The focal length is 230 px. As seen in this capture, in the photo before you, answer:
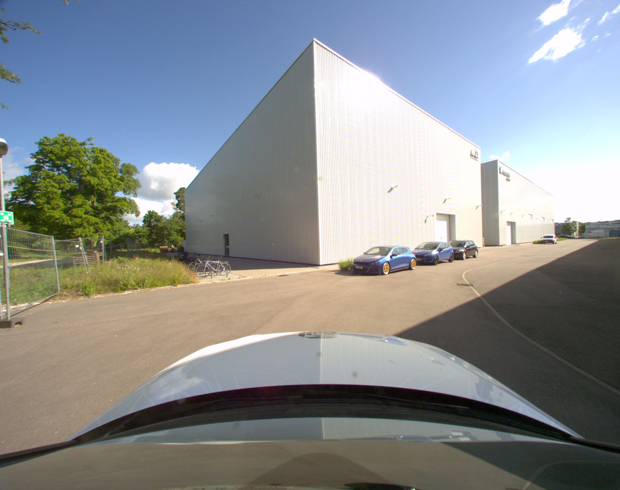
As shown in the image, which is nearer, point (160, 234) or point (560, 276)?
point (560, 276)

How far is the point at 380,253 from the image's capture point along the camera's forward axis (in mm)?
13317

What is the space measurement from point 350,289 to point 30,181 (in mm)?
51368

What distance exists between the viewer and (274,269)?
14803 mm

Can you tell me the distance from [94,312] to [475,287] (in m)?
11.2

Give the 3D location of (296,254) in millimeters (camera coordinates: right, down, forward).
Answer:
(-1341, 766, 17084)

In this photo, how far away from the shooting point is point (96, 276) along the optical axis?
859 cm

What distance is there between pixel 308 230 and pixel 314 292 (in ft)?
29.1

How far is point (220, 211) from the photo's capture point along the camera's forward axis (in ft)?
103

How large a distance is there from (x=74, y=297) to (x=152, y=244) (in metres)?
84.7

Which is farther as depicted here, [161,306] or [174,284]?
[174,284]

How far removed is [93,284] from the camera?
26.3ft

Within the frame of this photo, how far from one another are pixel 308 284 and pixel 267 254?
12544 mm

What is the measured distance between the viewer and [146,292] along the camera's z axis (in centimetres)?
863

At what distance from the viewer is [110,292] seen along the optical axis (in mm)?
8149

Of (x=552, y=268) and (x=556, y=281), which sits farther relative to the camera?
(x=552, y=268)

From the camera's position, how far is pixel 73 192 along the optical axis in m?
36.2

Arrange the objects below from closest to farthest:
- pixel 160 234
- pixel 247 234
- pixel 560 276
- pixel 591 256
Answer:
pixel 560 276 < pixel 591 256 < pixel 247 234 < pixel 160 234

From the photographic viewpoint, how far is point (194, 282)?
984 cm

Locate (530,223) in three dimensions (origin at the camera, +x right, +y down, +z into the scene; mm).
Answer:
(48955, -4451, 52514)

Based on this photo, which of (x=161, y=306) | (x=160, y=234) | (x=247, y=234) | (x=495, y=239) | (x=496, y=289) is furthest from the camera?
(x=160, y=234)

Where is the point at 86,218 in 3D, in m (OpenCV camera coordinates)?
(-32.81, -3.59, 33.43)

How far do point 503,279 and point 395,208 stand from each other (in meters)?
11.9
